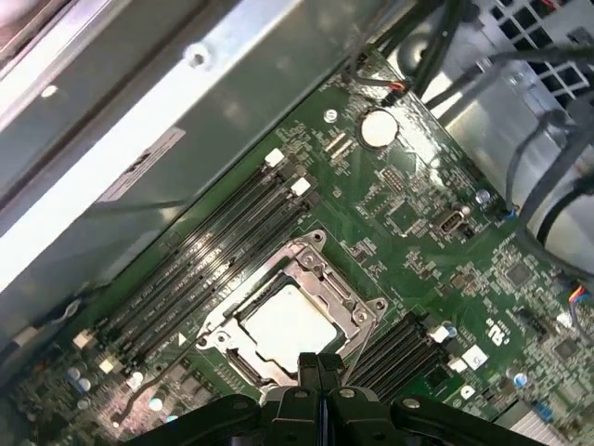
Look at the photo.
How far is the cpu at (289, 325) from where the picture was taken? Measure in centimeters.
21.8
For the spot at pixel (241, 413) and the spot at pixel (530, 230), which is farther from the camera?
spot at pixel (530, 230)
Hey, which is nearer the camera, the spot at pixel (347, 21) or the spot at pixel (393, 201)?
spot at pixel (347, 21)
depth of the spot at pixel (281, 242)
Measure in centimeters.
21.9
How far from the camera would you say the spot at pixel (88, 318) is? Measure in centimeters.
22.3
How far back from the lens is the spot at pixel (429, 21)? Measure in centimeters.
22.2
